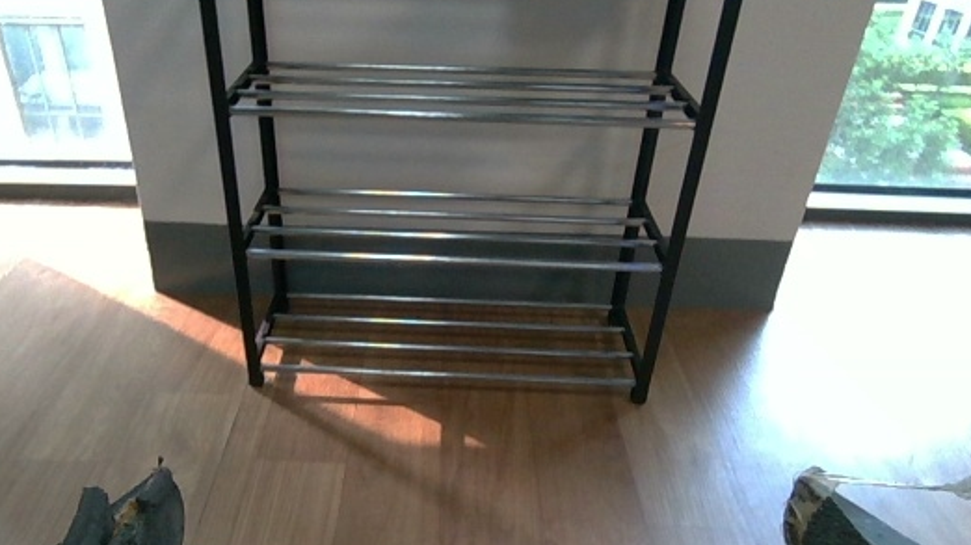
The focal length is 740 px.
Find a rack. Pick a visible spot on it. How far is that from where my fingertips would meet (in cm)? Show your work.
Where the fingertips would meet: pixel (475, 495), depth ≈ 10.2 cm
Rack: pixel (438, 333), depth ≈ 104.8 cm
Ahead = object depth - fingertip depth = 104.8 - 10.2 = 94.6 cm
Right of the fingertips ≈ 3.0 cm
Down from the fingertips ≈ -2.9 cm
Total distance = sqrt(ahead^2 + right^2 + down^2) = sqrt(94.6^2 + 3.0^2 + (-2.9)^2) = 94.7 cm
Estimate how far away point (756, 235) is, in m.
1.064
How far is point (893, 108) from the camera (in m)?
1.307
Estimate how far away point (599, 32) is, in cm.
93.7
